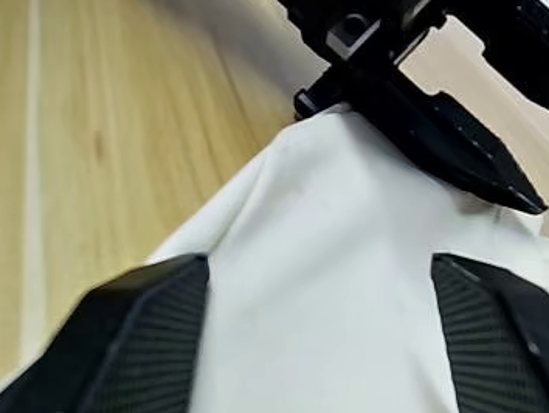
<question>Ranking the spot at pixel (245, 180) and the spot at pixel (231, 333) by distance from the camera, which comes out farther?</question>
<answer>spot at pixel (245, 180)</answer>
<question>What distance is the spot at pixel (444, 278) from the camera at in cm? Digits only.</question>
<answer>9.5</answer>
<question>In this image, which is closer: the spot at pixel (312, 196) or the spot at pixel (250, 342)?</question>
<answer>spot at pixel (250, 342)</answer>
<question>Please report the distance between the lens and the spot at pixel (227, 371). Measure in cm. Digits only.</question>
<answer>9.7</answer>
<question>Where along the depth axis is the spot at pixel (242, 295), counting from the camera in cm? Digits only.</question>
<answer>11.3</answer>
